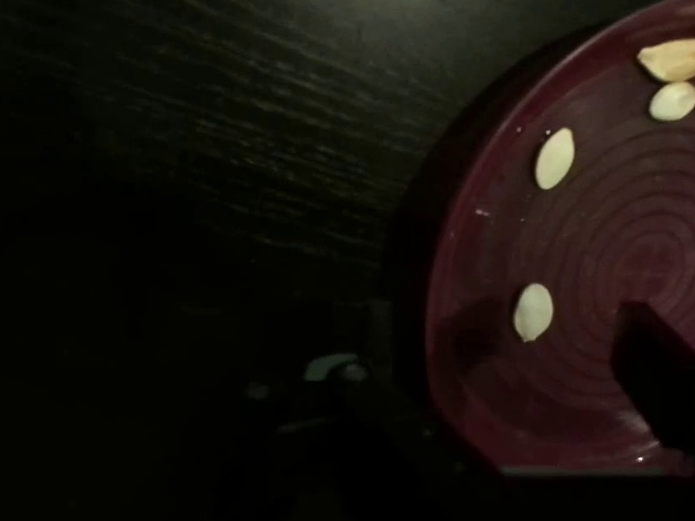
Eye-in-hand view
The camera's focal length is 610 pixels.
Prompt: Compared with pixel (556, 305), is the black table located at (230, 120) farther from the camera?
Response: No

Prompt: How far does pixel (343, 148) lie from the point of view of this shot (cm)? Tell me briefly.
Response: 16.8 centimetres.

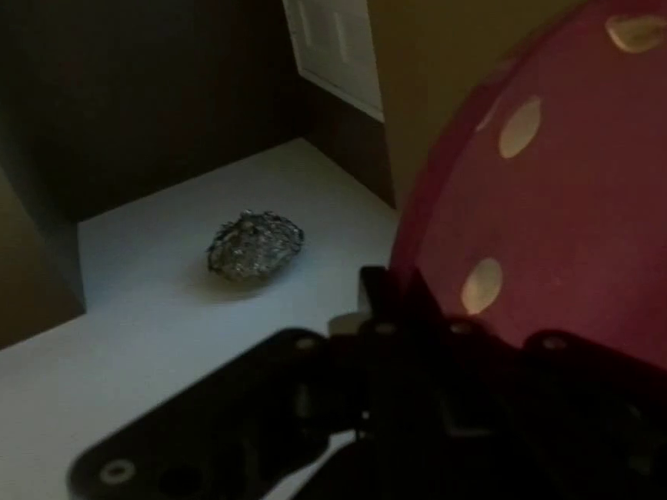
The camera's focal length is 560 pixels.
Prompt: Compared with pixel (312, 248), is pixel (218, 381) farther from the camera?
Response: No

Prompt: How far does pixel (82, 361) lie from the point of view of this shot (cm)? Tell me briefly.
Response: 121.4 centimetres.

